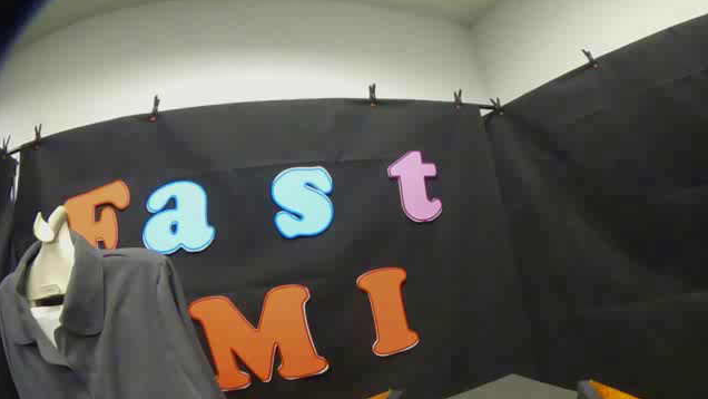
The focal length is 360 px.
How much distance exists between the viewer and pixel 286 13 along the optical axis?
76.95 inches

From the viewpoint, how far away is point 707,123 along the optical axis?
0.682 m

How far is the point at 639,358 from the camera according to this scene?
801 millimetres

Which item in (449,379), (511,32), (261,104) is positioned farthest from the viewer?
(511,32)

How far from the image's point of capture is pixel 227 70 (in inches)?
66.62

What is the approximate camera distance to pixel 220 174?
3.912ft

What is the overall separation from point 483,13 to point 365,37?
963mm

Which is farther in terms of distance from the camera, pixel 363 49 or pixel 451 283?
pixel 363 49

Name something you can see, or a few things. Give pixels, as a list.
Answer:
- pale form [52, 259]
- dark grey shirt [121, 365]

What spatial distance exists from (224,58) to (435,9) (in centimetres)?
149.6

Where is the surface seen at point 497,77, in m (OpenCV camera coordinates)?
(0.833, -0.917, 2.083)

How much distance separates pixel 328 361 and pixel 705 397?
1.226m

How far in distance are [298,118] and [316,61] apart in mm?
714

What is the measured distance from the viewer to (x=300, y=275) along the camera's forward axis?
3.734 feet

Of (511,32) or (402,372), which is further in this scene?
(511,32)

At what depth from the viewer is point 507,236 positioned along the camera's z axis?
1.408 meters

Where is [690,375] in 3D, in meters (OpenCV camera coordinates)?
(0.965, 0.604, 0.613)

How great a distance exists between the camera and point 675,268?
74.9cm
